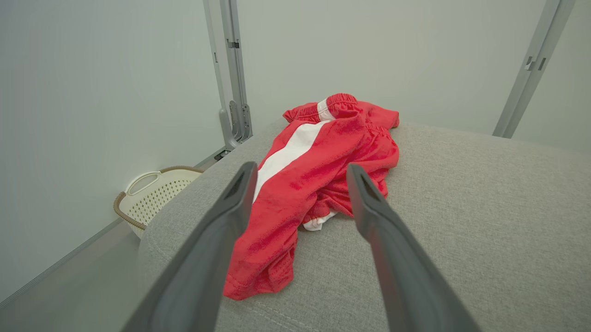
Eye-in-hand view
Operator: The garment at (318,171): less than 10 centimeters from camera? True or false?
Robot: false
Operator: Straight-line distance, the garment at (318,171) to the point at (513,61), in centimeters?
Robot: approximately 73.0 centimeters
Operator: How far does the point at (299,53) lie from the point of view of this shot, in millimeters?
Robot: approximately 799 millimeters
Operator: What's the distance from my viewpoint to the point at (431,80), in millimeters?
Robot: approximately 688 millimeters
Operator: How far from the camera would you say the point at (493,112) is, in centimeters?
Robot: approximately 66.7 centimeters
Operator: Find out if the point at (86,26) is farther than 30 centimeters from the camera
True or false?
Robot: true
